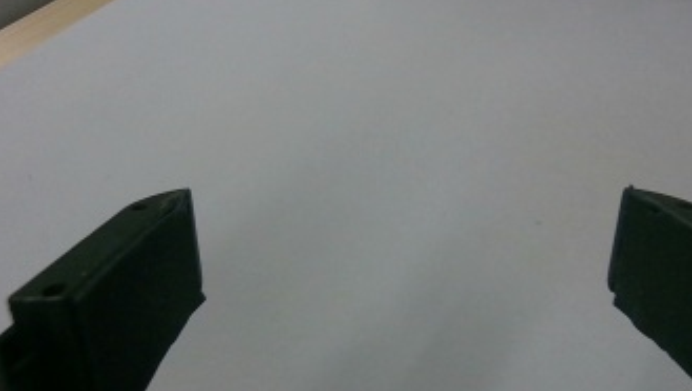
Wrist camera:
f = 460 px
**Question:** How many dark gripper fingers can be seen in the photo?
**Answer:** Two gripper fingers can be seen.

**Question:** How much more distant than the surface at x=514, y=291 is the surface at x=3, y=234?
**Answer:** 5.1 centimetres

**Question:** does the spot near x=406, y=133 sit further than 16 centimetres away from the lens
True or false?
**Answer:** true

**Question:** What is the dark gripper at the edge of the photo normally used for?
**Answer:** It is used for grasping and holding objects.

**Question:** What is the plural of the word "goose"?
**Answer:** Geese

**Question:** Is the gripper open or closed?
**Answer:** It is open.

